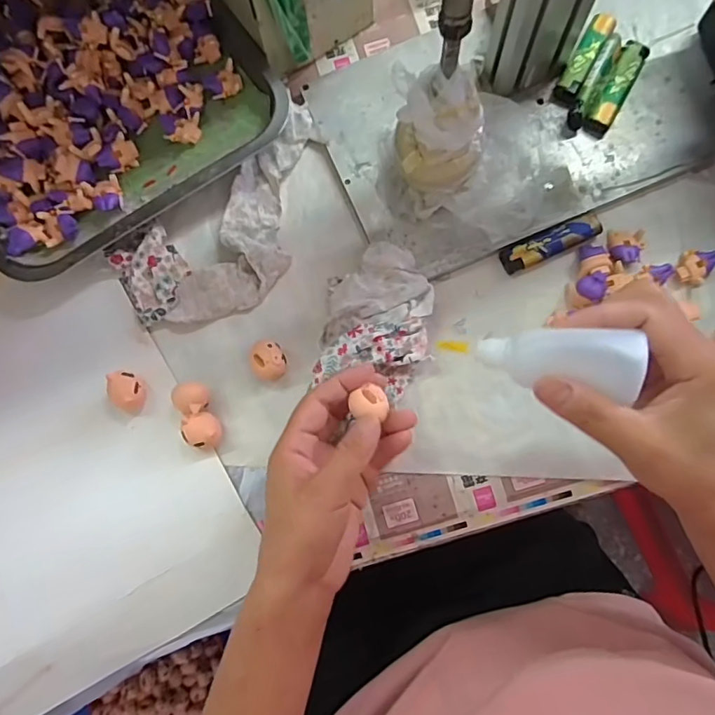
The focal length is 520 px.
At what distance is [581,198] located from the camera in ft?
1.338

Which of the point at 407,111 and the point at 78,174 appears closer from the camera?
the point at 407,111

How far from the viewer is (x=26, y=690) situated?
1.233ft

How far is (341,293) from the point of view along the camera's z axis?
0.395m

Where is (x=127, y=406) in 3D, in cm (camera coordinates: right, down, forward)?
(-17.2, 3.7, 38.8)

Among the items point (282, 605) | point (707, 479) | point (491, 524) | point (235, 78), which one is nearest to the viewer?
point (707, 479)

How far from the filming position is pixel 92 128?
416 mm

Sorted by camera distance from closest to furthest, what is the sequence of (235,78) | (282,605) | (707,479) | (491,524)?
1. (707,479)
2. (282,605)
3. (491,524)
4. (235,78)

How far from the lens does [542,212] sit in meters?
0.406

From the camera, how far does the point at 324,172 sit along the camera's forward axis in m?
0.432

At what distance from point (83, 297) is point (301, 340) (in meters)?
0.180

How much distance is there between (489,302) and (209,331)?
0.221 meters

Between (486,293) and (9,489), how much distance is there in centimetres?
39.4

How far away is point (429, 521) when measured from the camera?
1.241 ft

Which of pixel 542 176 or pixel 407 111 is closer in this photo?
pixel 407 111

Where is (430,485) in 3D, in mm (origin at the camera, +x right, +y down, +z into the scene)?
(54, 94, 381)

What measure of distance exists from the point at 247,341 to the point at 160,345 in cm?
6.8

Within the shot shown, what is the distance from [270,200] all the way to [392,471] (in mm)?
239

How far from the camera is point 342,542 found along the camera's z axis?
31.6cm

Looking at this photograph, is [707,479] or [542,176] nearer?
[707,479]

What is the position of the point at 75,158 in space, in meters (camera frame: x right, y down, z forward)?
(-0.221, -0.156, 0.406)

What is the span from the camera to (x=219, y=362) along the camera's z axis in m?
0.407

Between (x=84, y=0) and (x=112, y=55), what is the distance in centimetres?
7.5
